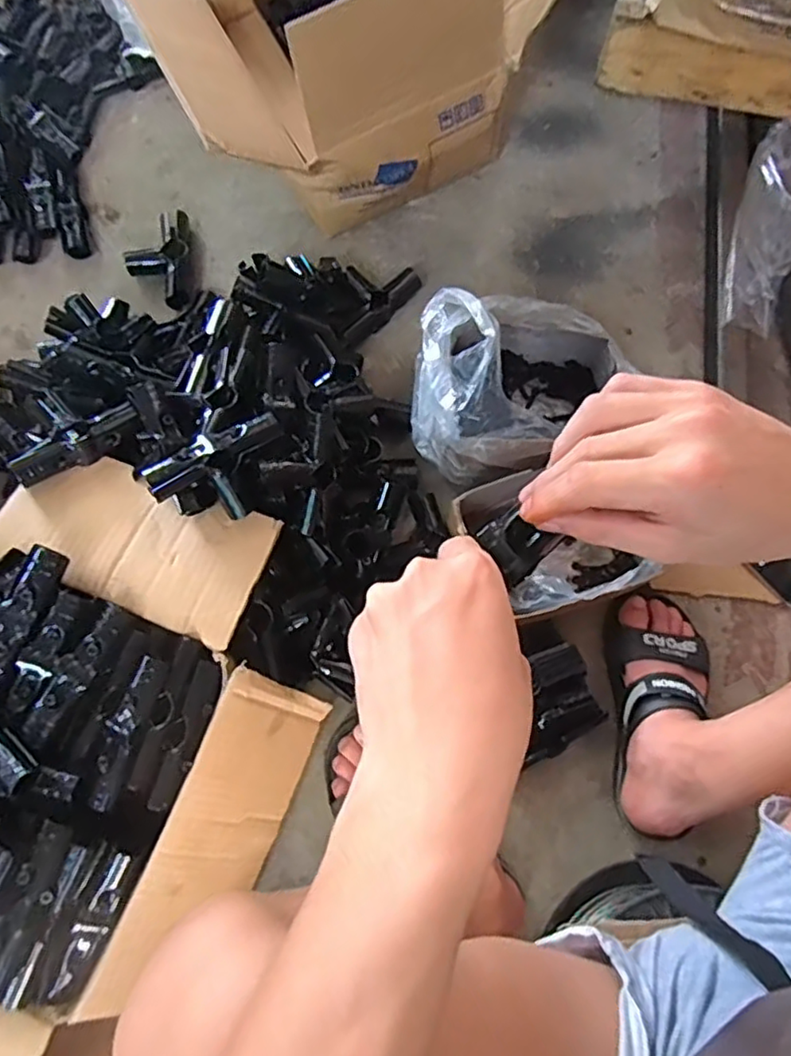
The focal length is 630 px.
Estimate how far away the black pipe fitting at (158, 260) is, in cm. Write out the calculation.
Edge pixels: (176, 210), (176, 311)
Real span ≈ 13.4 cm
Span in the image = 311 − 210 = 101 px
Distance from the camera = focal length × real span ÷ span in the image = 630 × 13.4 ÷ 101 = 83.6 cm
